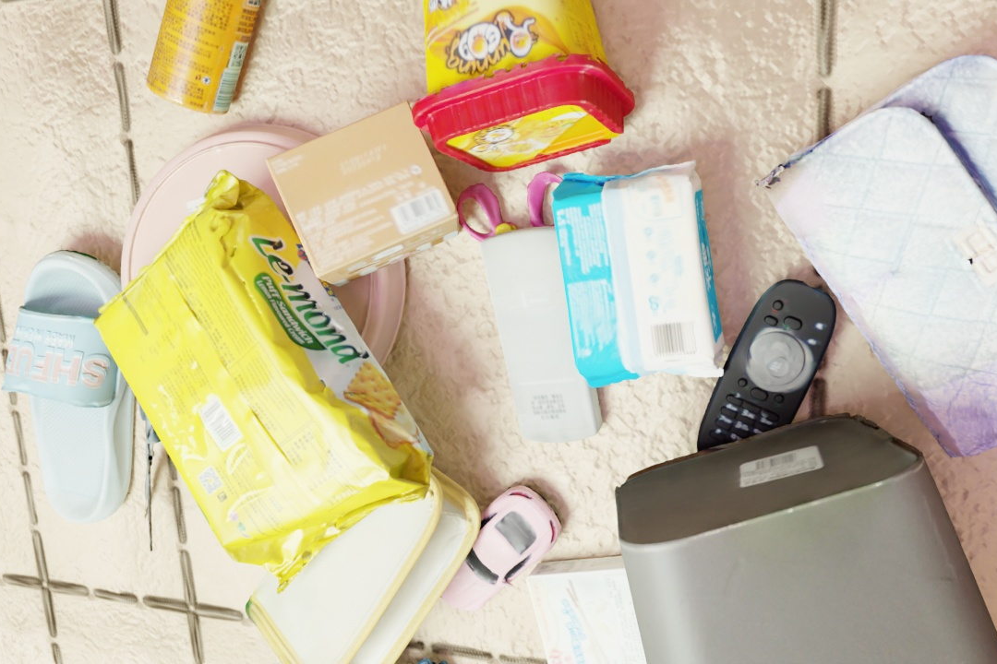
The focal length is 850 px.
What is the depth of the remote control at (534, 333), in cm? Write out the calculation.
Edges: (518, 229), (564, 442)
Physical span across the view ≈ 14.7 cm
Span in pixels = √((564 - 518)² + (442 - 229)²) = 218 px
Distance from the camera = focal length · physical span / span in pixels = 850 · 14.7 / 218 = 57.3 cm
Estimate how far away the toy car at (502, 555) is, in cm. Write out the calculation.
Edges: (542, 496), (452, 607)
Physical span across the view ≈ 10.4 cm
Span in pixels = √((542 - 452)² + (607 - 496)²) = 143 px
Distance from the camera = focal length · physical span / span in pixels = 850 · 10.4 / 143 = 61.8 cm
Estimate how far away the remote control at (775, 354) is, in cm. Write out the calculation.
Edges: (799, 280), (718, 446)
Physical span across the view ≈ 11.6 cm
Span in pixels = √((799 - 718)² + (446 - 280)²) = 185 px
Distance from the camera = focal length · physical span / span in pixels = 850 · 11.6 / 185 = 53.3 cm
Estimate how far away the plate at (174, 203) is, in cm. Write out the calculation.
Edges: (136, 201), (408, 285)
Physical span across the view ≈ 21.0 cm
Span in pixels = √((408 - 136)² + (285 - 201)²) = 285 px
Distance from the camera = focal length · physical span / span in pixels = 850 · 21.0 / 285 = 62.6 cm
